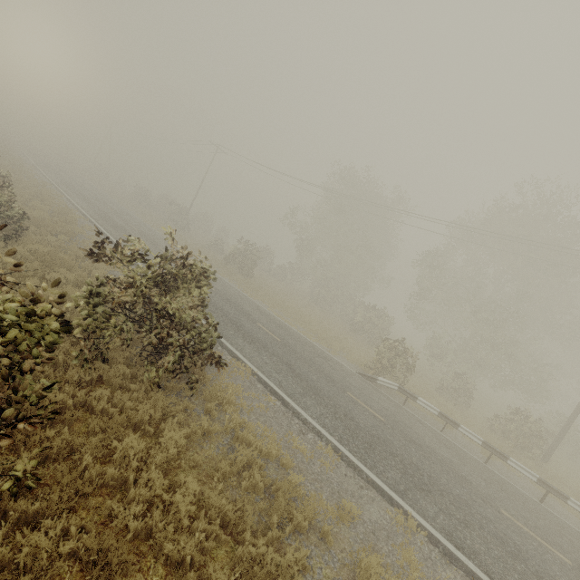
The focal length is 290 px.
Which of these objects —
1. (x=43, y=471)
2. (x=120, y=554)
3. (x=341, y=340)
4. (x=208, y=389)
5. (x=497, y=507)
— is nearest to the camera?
(x=120, y=554)

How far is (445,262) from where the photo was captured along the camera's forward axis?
25.8 meters

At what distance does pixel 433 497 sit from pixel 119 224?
25793 mm

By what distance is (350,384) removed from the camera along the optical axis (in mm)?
13336

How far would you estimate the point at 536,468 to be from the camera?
47.4 ft

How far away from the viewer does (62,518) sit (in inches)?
152

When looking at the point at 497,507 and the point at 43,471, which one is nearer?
the point at 43,471

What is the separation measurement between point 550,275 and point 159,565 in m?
28.2

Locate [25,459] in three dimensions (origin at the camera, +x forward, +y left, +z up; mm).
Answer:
(4074, 3711, -2375)

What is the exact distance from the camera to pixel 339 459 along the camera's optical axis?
7.91 metres

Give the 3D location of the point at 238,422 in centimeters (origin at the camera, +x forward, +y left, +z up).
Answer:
(733, 129, -336)

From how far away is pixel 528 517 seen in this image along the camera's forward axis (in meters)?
9.42

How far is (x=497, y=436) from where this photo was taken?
1694cm

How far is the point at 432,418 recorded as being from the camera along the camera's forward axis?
15242 millimetres

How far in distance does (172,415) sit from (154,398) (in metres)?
0.62

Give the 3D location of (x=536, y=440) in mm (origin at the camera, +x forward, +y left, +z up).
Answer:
(15852, -13449, -8248)

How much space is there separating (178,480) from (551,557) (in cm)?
1033

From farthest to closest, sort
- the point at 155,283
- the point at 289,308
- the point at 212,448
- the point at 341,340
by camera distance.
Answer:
the point at 289,308
the point at 341,340
the point at 155,283
the point at 212,448

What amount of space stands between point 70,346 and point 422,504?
32.2 feet

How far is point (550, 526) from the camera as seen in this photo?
31.4ft

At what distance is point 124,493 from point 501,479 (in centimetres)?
1356

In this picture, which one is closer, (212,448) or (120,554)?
(120,554)

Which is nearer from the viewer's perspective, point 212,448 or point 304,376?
point 212,448
